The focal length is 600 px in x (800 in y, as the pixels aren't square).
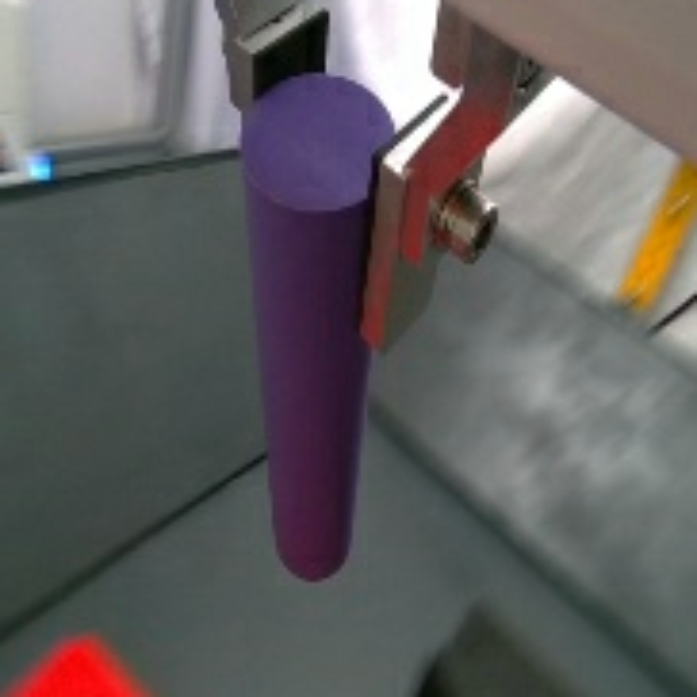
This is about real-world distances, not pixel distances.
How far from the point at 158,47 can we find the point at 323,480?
98.2 cm

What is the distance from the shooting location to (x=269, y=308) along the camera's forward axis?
0.132 m

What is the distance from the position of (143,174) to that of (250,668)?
1.005 feet

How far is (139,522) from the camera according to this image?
1.477ft

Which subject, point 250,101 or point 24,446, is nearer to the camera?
point 250,101

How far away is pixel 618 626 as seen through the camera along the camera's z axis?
1.800 feet

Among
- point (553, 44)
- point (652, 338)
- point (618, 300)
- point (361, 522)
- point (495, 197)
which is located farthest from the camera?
point (495, 197)

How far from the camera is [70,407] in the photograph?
41.8 cm

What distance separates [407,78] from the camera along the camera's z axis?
78.0cm

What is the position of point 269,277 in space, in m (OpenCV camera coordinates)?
(-0.017, -0.011, 0.127)

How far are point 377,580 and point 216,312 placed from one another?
223mm

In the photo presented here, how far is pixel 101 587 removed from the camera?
41.7 cm

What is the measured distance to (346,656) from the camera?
0.446 meters

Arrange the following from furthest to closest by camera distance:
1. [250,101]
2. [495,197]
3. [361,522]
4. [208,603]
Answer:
[495,197]
[361,522]
[208,603]
[250,101]

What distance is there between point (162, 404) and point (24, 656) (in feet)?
0.560

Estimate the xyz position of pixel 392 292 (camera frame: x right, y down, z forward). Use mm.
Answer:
(9, -8, 122)

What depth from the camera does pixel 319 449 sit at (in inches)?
6.47

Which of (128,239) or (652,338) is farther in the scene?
(652,338)

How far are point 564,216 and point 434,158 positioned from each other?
66.9 centimetres

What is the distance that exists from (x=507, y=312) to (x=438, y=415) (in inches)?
4.40

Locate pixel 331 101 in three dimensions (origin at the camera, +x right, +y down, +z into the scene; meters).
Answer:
(-0.004, -0.039, 0.128)

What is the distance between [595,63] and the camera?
0.216 feet
